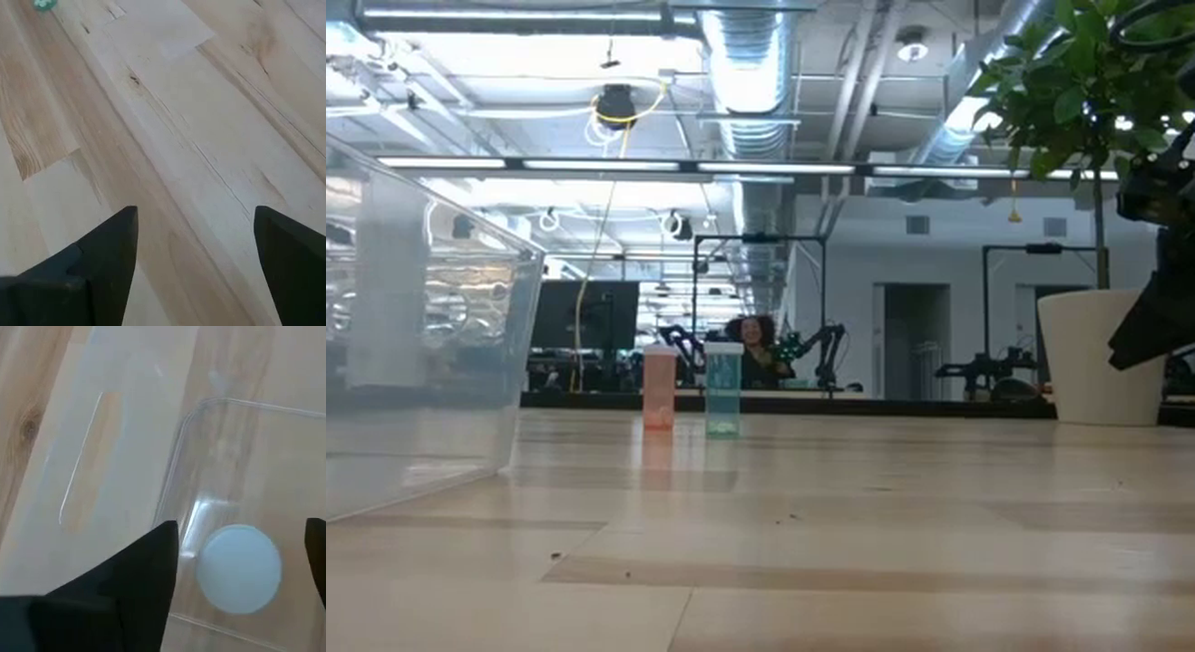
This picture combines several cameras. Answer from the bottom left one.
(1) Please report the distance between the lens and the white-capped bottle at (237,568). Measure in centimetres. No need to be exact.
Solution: 10 centimetres.
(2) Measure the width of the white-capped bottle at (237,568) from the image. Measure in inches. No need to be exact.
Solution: 1 inch.
